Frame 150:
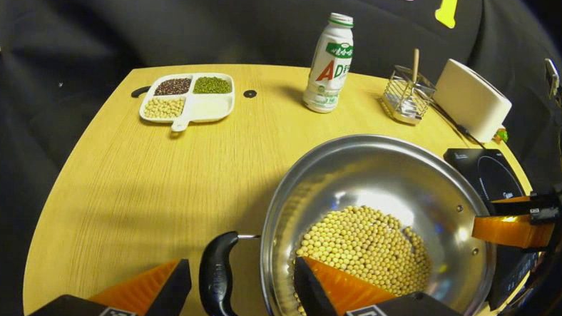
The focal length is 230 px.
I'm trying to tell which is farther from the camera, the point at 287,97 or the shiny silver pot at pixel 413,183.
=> the point at 287,97
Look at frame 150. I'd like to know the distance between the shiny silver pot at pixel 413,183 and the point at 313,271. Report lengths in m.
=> ~0.208 m
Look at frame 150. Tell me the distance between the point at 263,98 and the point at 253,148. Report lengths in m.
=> ~0.156 m
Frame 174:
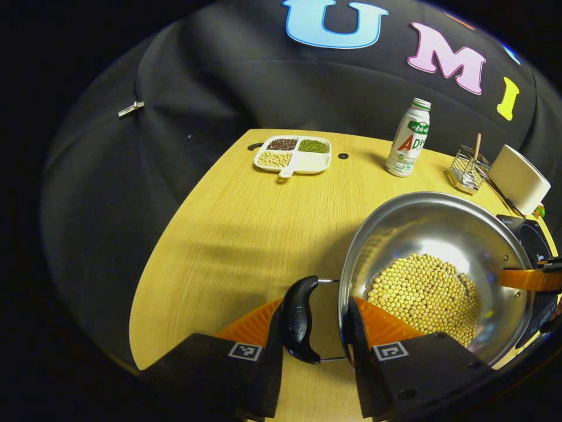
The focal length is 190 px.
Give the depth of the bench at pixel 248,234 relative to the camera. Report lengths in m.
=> ~0.266 m
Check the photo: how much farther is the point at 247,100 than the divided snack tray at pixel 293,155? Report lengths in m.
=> ~0.113 m
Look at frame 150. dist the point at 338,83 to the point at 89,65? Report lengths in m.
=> ~0.612 m
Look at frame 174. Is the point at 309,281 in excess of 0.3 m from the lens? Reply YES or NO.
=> NO
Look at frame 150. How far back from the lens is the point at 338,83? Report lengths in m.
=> ~0.365 m
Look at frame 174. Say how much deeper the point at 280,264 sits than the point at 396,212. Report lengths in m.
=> ~0.059 m
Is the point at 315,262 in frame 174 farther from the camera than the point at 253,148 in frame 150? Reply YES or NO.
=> NO
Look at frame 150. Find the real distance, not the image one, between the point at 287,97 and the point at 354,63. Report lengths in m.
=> ~0.380 m
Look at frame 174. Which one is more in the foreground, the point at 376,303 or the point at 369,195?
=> the point at 376,303
